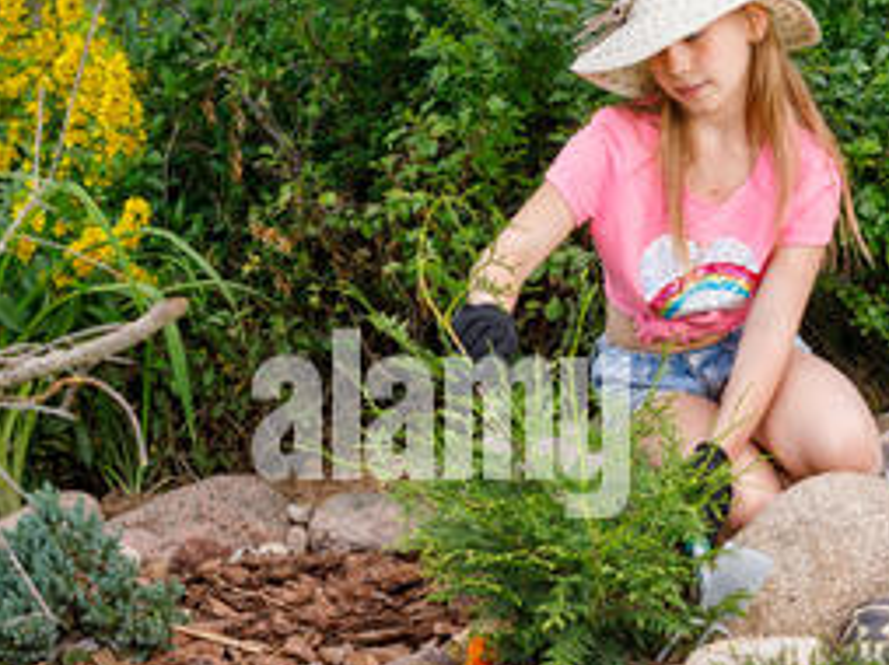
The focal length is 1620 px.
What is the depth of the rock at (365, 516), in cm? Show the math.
Opposite edges: (307, 523), (410, 525)
True span: about 24.4 cm
Span in the image = sqrt((410 - 307)^2 + (525 - 523)^2) = 103 px
Depth = focal length * true span / span in the image = 1620 * 24.4 / 103 = 383.8 cm
